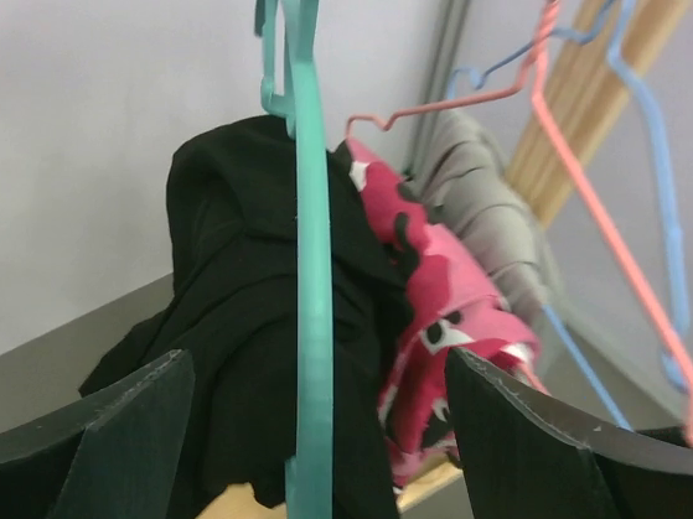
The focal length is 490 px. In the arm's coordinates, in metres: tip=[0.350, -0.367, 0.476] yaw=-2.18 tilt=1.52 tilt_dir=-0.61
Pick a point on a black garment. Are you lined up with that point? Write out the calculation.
Black garment: pixel (229, 192)
Where the gripper would land if it went straight down: (318, 360)
Offset right in the image ≈ -0.045 m
Offset up in the image ≈ 0.116 m
Image right, in the arm's axes = (cos(yaw), sin(yaw)) = (cos(-2.18), sin(-2.18)) = (-0.572, -0.820)
Image up, in the arm's axes = (-sin(yaw), cos(yaw)) = (0.820, -0.572)
Move = offset right × image right + offset up × image up = -0.045 × (-0.572, -0.820) + 0.116 × (0.820, -0.572) = (0.121, -0.029) m
New position = tip + move = (0.350, -0.367) + (0.121, -0.029) = (0.471, -0.396) m
Length of the move = √(0.121² + (-0.029)²) = 0.124 m
Lined up (within 0.02 m)? 0.124 ≥ 0.02, so no
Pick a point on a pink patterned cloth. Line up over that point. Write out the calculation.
Pink patterned cloth: pixel (459, 306)
Where the gripper would land if it went straight down: (318, 360)
Offset right in the image ≈ 0.082 m
Offset up in the image ≈ 0.090 m
Image right, in the arm's axes = (cos(yaw), sin(yaw)) = (cos(-2.18), sin(-2.18)) = (-0.572, -0.820)
Image up, in the arm's axes = (-sin(yaw), cos(yaw)) = (0.820, -0.572)
Move = offset right × image right + offset up × image up = 0.082 × (-0.572, -0.820) + 0.090 × (0.820, -0.572) = (0.027, -0.119) m
New position = tip + move = (0.350, -0.367) + (0.027, -0.119) = (0.377, -0.486) m
Length of the move = √(0.027² + (-0.119)²) = 0.122 m
Lined up before the move (within 0.02 m)? 0.122 ≥ 0.02, so no
